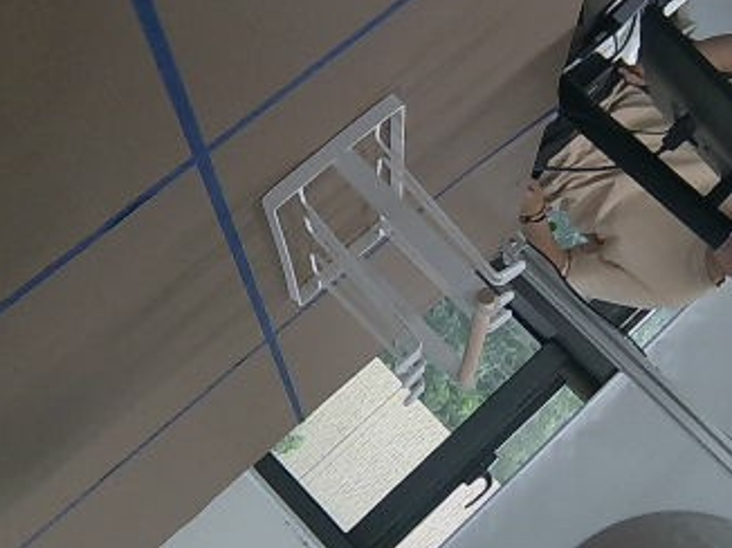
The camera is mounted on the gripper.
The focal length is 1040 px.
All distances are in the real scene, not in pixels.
The segment joining point (x=16, y=151) and point (x=126, y=353) has a length of 31.0 centimeters.
The camera sees point (x=70, y=284) at a depth of 66.2 centimeters.
The depth of point (x=68, y=448) is 86.6 centimeters.
The image puts point (x=131, y=279) at a depth of 72.1 centimeters.
The direct distance between point (x=212, y=311) and point (x=131, y=279) works out to 15.4 centimeters.
The distance between the lens and point (x=212, y=311) is 86.9 centimeters.
Compared with point (x=126, y=353), point (x=459, y=144) is farther from the lens by 19.5 centimeters.
